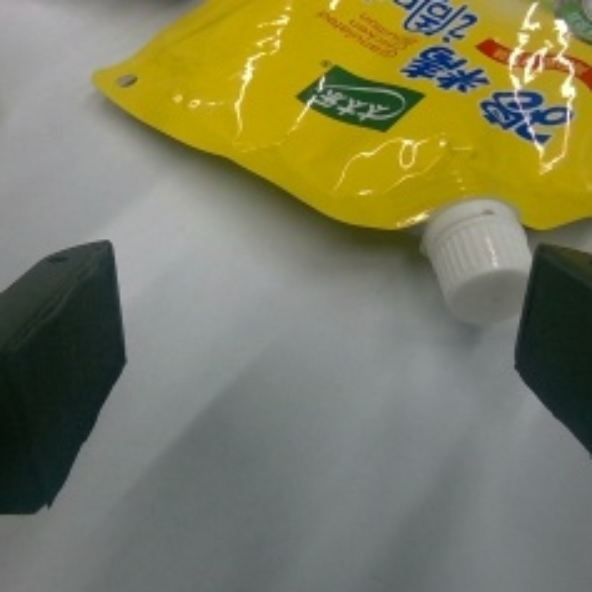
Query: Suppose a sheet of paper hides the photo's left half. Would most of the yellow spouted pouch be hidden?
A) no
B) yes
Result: A) no
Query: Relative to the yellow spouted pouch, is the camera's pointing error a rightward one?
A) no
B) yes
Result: A) no
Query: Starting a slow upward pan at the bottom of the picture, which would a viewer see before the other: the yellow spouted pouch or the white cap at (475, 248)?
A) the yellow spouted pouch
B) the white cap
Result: B) the white cap
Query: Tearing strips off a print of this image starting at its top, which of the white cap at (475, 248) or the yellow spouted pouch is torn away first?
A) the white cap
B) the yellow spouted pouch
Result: B) the yellow spouted pouch
